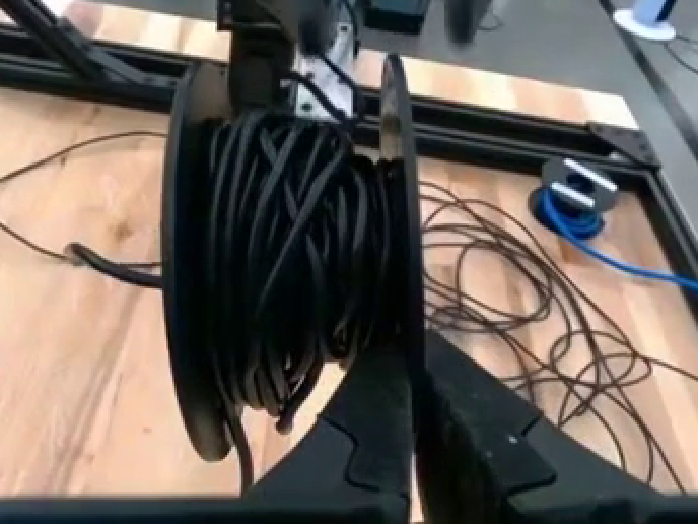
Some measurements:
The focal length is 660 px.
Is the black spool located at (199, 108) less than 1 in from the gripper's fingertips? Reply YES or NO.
NO.
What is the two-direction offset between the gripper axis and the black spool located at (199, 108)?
Left: 1.4 in, then up: 1.6 in.
